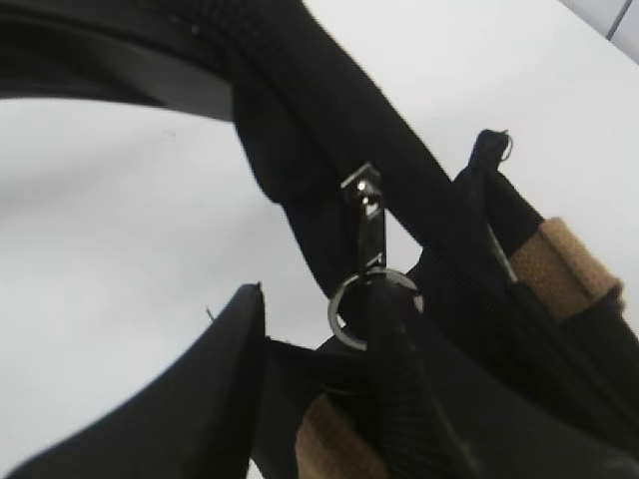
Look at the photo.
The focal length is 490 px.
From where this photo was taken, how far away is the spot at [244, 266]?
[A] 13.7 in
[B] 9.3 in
A
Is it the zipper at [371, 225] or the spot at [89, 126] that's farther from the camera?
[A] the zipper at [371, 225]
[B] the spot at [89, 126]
B
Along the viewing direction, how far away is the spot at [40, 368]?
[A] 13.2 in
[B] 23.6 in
A
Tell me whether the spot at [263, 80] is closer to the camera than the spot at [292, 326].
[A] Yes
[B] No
A
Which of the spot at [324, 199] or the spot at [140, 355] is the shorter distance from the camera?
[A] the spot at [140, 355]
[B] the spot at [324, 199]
B
